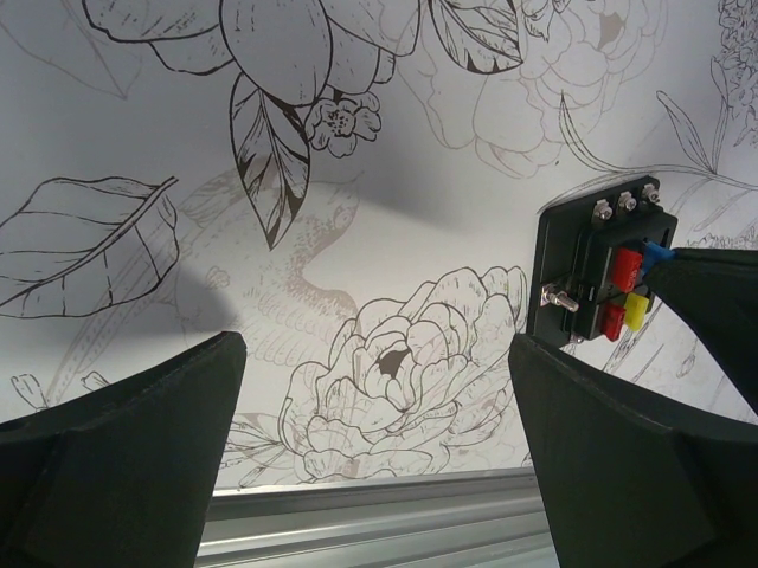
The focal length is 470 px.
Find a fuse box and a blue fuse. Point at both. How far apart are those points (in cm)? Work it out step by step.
Fuse box: at (590, 295), depth ≈ 21.9 cm
Blue fuse: at (656, 253), depth ≈ 19.9 cm
Difference in the image plane ≈ 2.7 cm
Depth difference = 21.9 - 19.9 = 2.0 cm
Total distance = √(difference in the image plane² + depth difference²) = √(2.7² + 2.0²) = 3.4 cm
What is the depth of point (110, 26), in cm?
10.6
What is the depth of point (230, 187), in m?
0.136
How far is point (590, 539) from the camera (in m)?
0.092
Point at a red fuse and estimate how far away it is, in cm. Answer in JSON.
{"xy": [628, 263], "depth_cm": 20.4}
